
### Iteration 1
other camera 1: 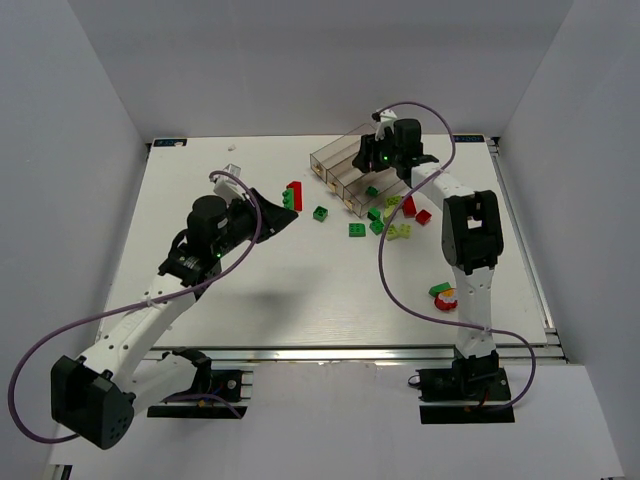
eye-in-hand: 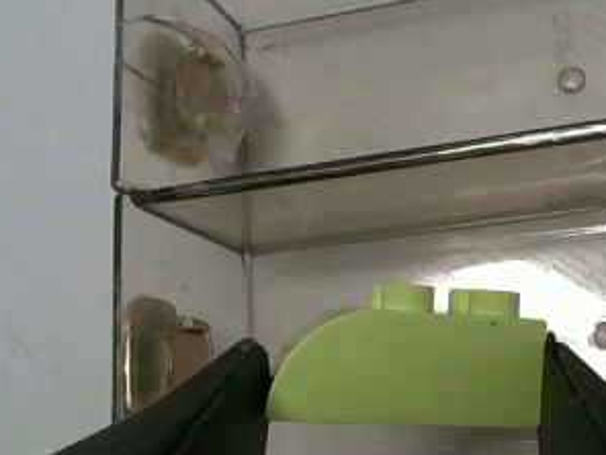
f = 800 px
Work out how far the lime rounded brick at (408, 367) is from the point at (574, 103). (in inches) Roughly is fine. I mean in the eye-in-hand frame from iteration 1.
approx. 5 inches
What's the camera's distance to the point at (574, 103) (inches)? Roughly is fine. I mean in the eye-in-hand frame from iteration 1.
approx. 9 inches

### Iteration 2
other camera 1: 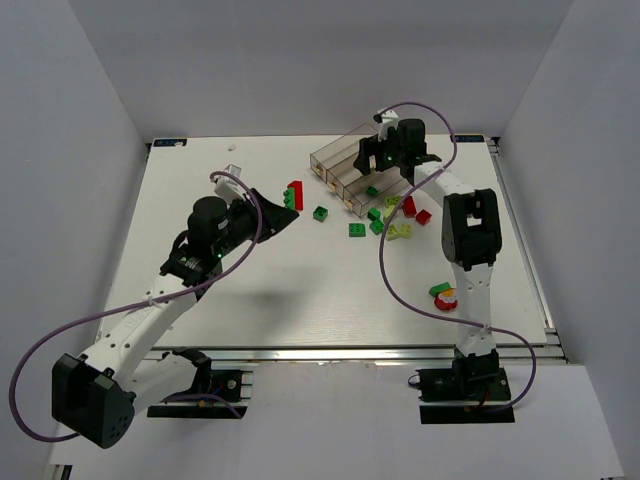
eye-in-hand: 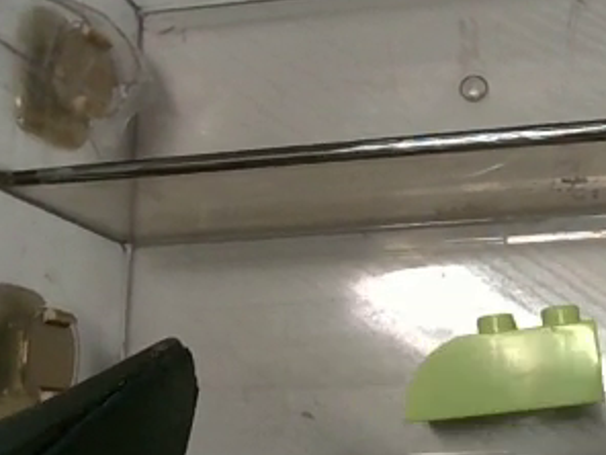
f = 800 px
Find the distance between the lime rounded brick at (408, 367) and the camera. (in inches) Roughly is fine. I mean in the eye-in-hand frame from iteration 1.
approx. 5 inches
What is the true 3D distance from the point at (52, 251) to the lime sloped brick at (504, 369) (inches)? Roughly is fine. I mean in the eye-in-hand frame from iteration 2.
approx. 5 inches
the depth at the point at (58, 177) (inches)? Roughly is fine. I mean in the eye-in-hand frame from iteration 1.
approx. 12 inches
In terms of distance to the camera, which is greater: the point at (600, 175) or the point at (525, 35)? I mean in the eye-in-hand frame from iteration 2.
the point at (525, 35)
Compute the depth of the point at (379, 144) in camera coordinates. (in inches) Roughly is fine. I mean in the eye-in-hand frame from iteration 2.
approx. 7 inches
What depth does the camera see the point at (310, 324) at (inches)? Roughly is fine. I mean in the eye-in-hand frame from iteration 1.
approx. 10 inches
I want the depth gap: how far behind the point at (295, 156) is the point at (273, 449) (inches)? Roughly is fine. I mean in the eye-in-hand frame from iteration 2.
approx. 2 inches
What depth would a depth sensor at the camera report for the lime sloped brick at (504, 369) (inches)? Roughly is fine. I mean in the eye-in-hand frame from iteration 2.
approx. 7 inches
